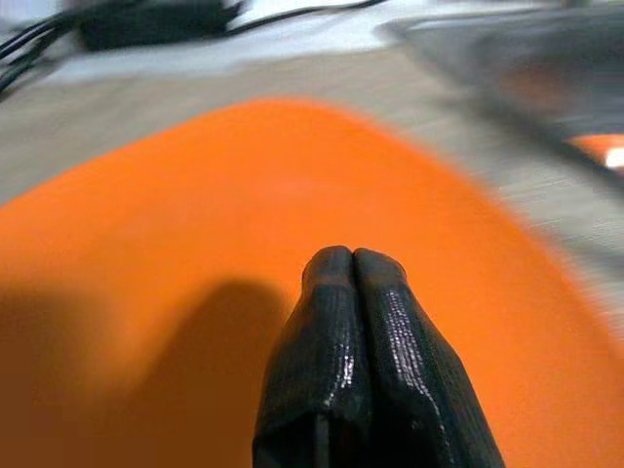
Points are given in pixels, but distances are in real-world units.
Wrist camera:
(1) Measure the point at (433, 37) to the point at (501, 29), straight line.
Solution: They're about 3.3 in apart.
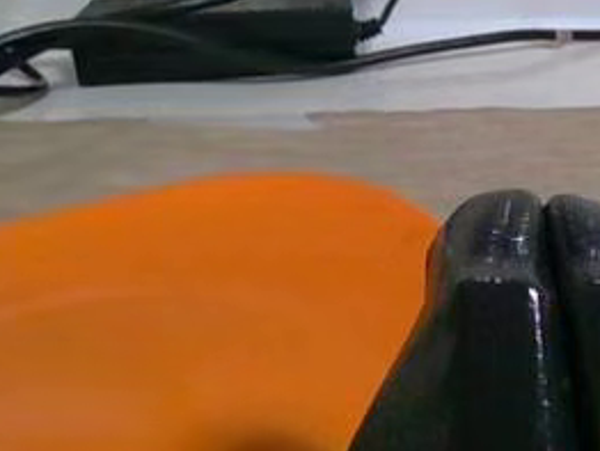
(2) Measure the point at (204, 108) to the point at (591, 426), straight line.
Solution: They're about 14.4 in apart.
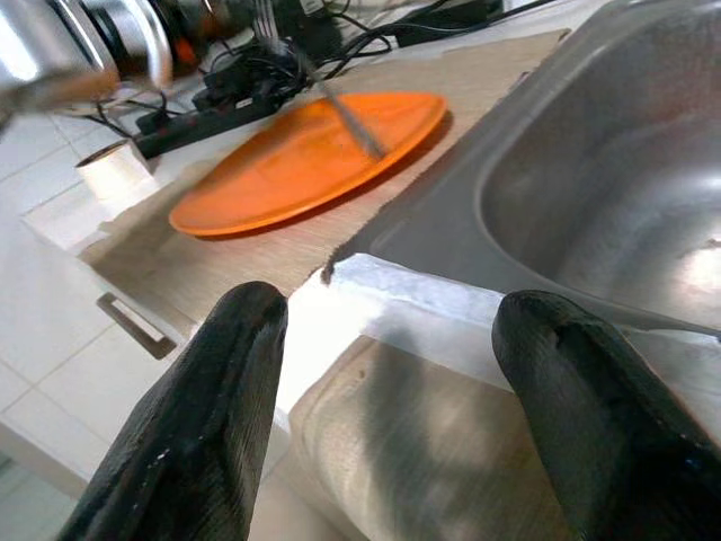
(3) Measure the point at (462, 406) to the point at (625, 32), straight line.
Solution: They're about 15.0 in apart.
